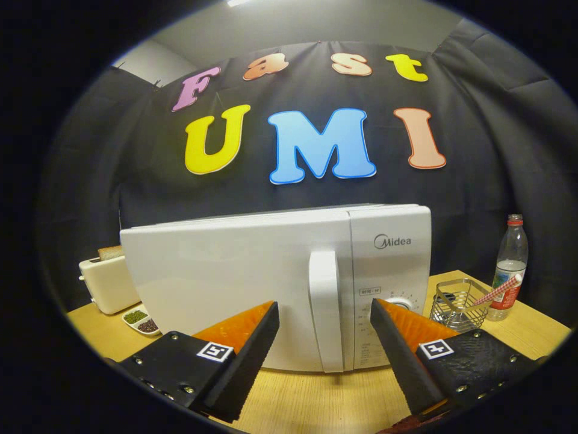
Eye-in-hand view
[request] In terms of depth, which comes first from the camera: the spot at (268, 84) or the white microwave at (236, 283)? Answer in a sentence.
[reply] The white microwave at (236, 283) sits closer.
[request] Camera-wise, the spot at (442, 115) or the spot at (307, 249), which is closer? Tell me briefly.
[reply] The spot at (307, 249), I think.
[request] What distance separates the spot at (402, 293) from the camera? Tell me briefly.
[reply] Around 5 inches.
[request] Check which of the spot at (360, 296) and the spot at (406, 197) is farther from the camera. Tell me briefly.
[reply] the spot at (406, 197)
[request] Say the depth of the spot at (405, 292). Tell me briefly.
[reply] About 5 inches from the camera.
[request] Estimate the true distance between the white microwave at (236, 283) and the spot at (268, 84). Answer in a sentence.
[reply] That's roughly 34 inches.
